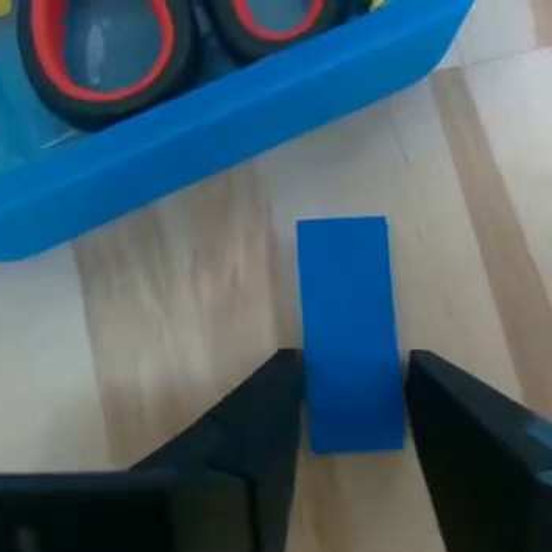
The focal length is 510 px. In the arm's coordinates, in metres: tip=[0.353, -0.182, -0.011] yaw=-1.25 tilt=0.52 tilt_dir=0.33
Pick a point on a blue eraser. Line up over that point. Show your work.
Blue eraser: at (348, 318)
Going straight down, the gripper lands at: (354, 373)
Gap right in the image ≈ -0.002 m
Gap up in the image ≈ 0.010 m
Image right, in the arm's axes = (cos(yaw), sin(yaw)) = (cos(-1.25), sin(-1.25)) = (0.315, -0.949)
Image up, in the arm's axes = (-sin(yaw), cos(yaw)) = (0.949, 0.315)
Move = gap right × image right + gap up × image up = -0.002 × (0.315, -0.949) + 0.010 × (0.949, 0.315) = (0.009, 0.005) m
New position = tip + move = (0.353, -0.182) + (0.009, 0.005) = (0.362, -0.177) m
Length of the move = √(0.009² + 0.005²) = 0.010 m
Lined up before the move (within 0.02 m)? 0.010 < 0.02, so yes
